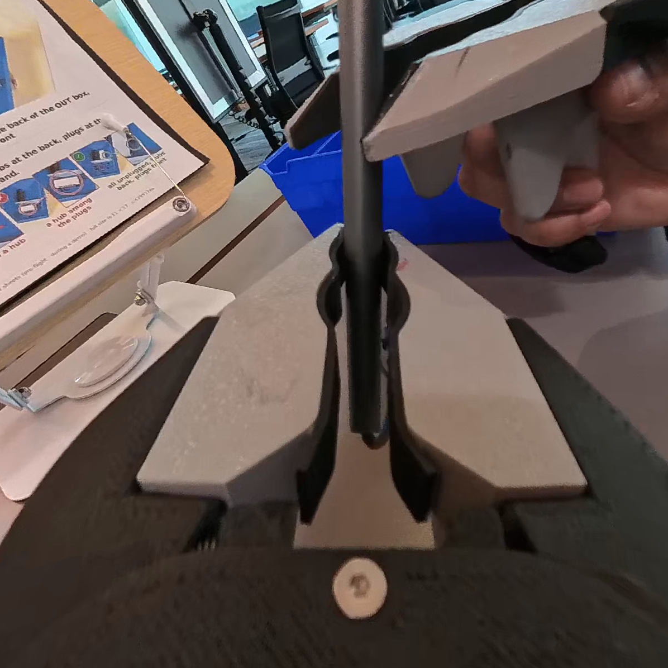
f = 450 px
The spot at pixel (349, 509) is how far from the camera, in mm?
240 mm
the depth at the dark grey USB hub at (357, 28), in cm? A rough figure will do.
9 cm
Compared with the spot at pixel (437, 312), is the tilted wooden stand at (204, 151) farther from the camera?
Yes
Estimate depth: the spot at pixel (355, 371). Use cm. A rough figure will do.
14 cm
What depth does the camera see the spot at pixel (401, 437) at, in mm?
73 mm
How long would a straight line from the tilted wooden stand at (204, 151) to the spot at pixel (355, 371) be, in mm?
310 mm
